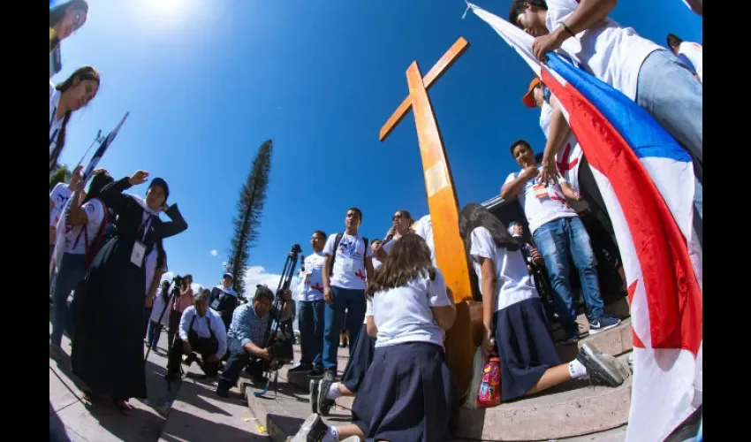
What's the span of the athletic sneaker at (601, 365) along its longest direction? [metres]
roughly 0.24 m

